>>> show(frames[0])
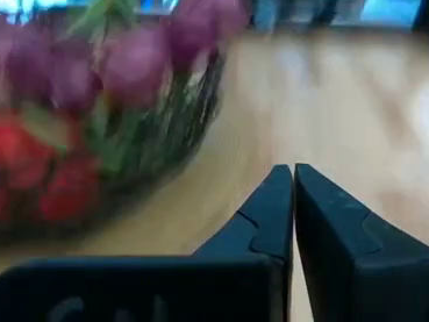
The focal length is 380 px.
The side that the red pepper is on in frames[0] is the left.
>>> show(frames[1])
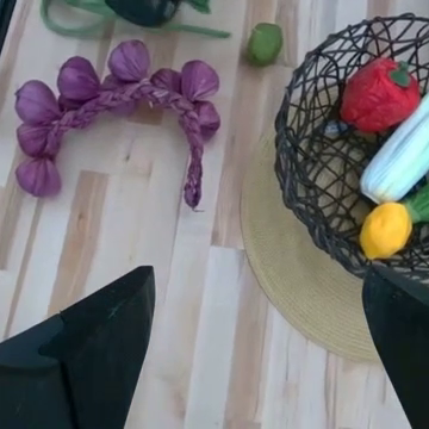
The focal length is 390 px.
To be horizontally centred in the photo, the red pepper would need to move left.
